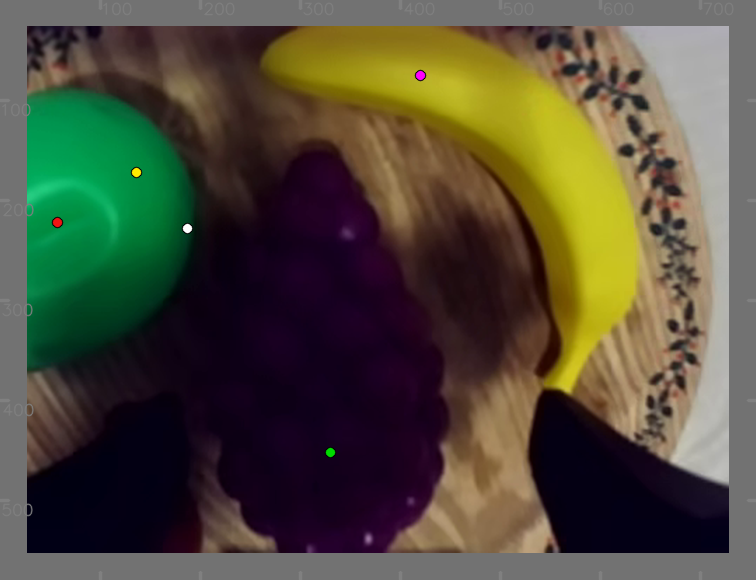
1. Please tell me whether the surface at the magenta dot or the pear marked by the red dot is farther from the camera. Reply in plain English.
Depth comparison of the surface at the magenta dot and the pear marked by the red dot: the farther is the surface at the magenta dot.
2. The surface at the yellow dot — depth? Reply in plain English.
Seen from the camera, the surface at the yellow dot lies at a depth of 10 cm.
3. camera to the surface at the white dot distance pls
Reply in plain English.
In this image, the depth of the surface at the white dot is roughly 12 cm.
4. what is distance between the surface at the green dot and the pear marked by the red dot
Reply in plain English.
The distance separating the surface at the green dot and the pear marked by the red dot is roughly 8 cm.
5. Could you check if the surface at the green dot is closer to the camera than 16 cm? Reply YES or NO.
YES
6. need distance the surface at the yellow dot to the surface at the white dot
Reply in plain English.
The real-world distance between the surface at the yellow dot and the surface at the white dot is approximately 2 cm.
